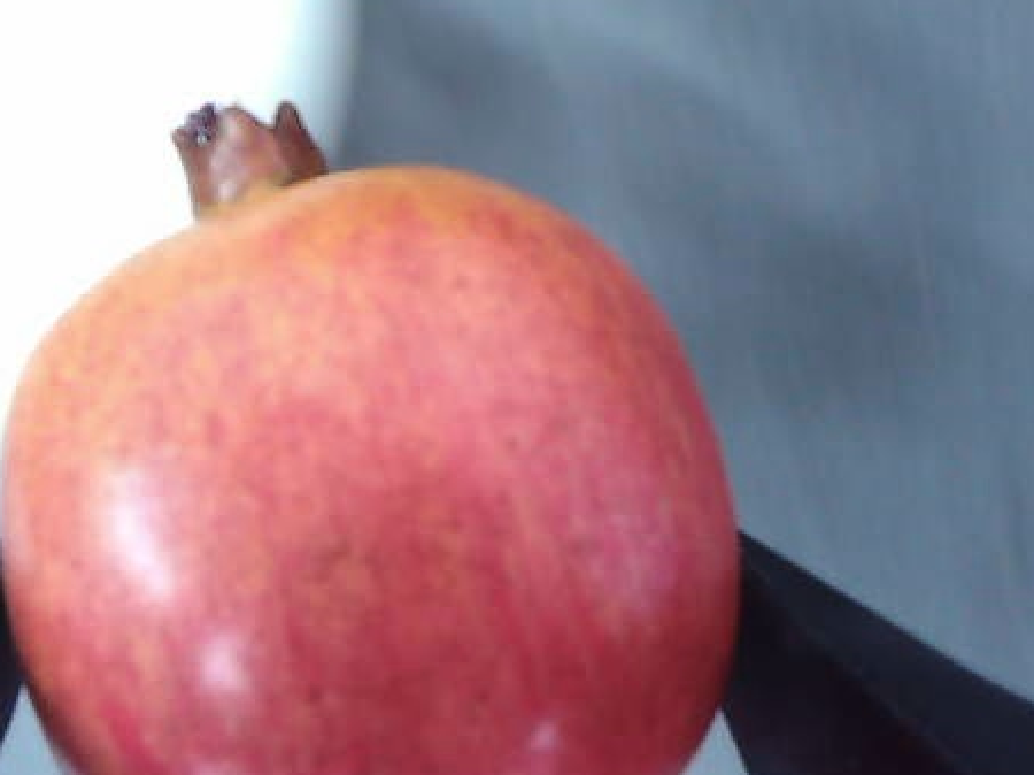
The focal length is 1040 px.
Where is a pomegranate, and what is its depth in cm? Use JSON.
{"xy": [371, 518], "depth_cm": 8.0}
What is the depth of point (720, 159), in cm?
19.9
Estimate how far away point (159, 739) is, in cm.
8.1
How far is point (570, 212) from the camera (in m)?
0.204
